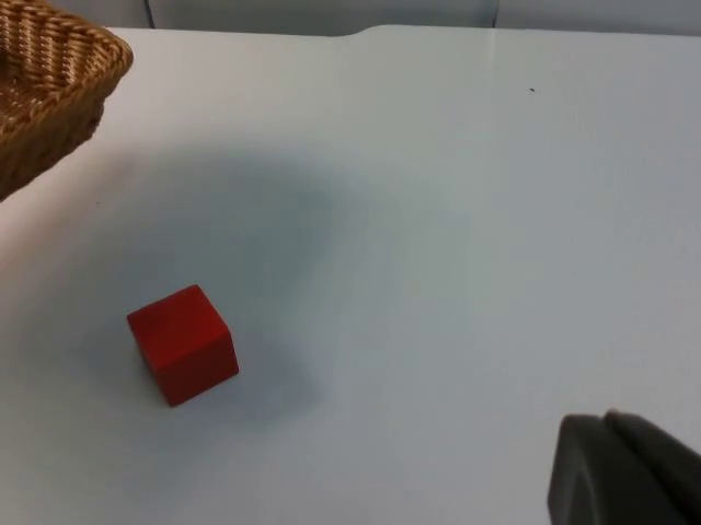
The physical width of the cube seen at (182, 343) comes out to 5.3 cm.
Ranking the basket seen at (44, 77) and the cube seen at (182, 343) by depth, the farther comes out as the basket.
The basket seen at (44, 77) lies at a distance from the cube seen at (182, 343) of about 22.8 cm.
